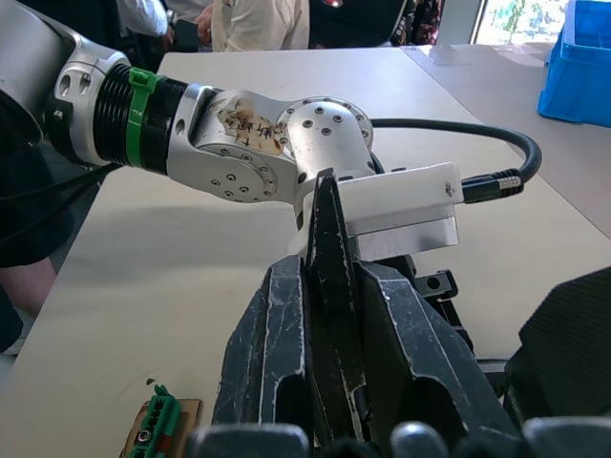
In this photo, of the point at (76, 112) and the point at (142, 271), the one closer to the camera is the point at (76, 112).
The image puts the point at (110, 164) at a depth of 9 inches.
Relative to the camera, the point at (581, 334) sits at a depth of 4 inches.
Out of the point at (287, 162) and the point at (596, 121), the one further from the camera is the point at (596, 121).
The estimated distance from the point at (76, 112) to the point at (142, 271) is 4 inches.
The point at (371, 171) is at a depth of 8 inches.
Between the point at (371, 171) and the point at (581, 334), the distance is 5 inches.
